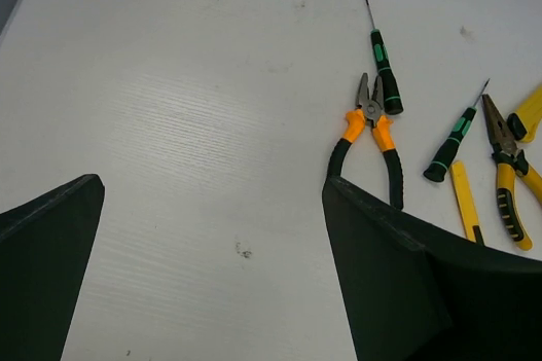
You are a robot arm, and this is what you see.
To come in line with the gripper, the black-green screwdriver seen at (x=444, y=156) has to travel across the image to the left.
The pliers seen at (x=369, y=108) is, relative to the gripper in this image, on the right.
